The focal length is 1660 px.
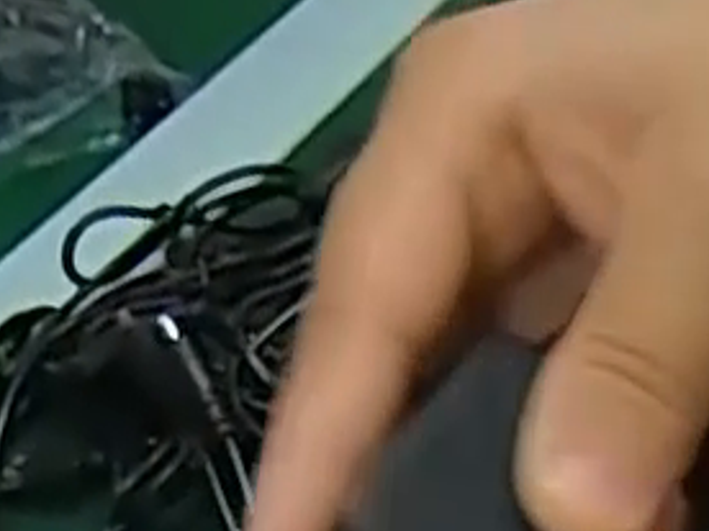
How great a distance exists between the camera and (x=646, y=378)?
20.7 cm

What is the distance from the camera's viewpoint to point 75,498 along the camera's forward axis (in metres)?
0.430

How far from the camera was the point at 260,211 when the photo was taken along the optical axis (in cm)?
49.7

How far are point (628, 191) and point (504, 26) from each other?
0.092 feet

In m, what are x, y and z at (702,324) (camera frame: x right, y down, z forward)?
(0.044, 0.007, 0.205)

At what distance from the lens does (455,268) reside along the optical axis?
8.58 inches

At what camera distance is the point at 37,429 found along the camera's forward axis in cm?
45.6

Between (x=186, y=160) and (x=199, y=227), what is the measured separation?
8.78 inches

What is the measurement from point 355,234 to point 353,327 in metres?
0.012

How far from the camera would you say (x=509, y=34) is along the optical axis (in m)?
0.221

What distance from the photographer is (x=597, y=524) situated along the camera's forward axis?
0.669ft

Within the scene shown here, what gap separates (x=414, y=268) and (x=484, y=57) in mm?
30

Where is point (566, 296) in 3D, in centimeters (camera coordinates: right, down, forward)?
(3.1, 0.5, 24.4)

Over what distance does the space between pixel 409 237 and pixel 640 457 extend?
41 mm

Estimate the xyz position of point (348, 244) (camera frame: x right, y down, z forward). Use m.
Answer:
(-0.001, -0.003, 0.217)

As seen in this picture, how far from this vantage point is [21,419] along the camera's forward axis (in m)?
0.457

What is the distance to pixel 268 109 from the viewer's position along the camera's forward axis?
0.713 metres
